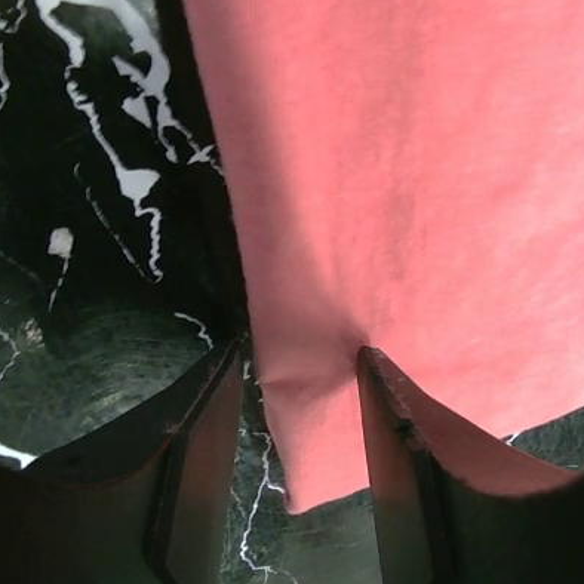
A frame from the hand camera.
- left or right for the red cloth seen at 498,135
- Right
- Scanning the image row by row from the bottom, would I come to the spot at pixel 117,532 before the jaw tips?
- Yes
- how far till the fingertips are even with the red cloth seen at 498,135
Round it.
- Roughly 3 cm
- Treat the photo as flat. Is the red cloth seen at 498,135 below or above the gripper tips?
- Above
